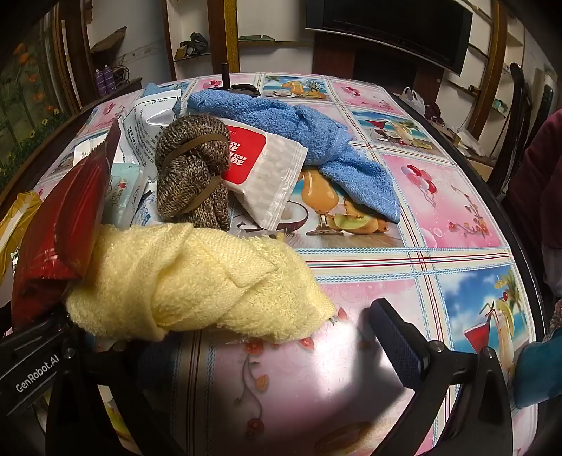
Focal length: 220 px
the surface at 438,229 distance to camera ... 14.4cm
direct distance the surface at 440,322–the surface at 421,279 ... 3.3cm
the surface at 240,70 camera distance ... 109.2cm
